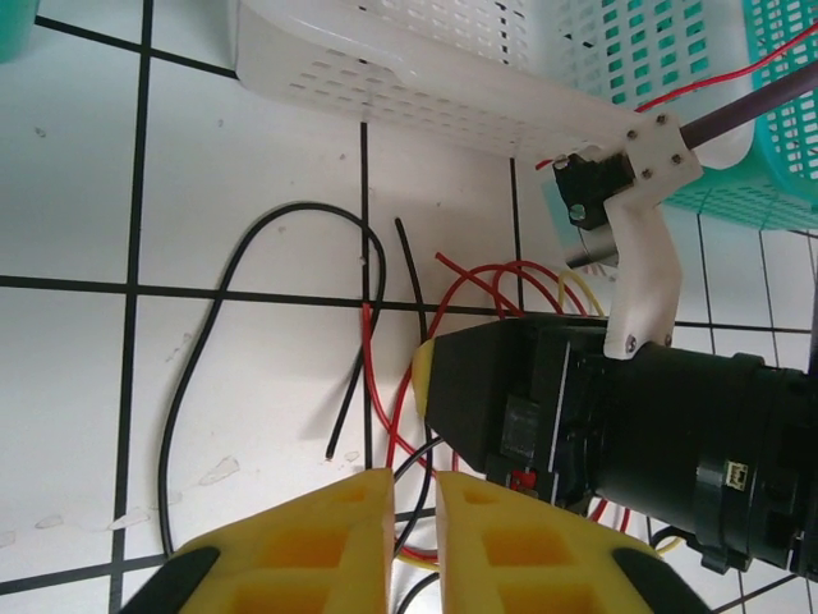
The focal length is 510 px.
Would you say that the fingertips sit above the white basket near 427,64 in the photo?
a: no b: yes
a
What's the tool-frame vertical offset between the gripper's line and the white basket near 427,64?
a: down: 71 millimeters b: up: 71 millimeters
b
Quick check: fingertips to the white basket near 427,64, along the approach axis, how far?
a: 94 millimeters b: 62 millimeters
a
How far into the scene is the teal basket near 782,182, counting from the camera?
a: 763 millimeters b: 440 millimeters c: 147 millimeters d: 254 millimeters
d
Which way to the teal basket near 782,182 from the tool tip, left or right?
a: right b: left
a
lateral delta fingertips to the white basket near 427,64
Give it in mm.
Right: 4 millimeters.
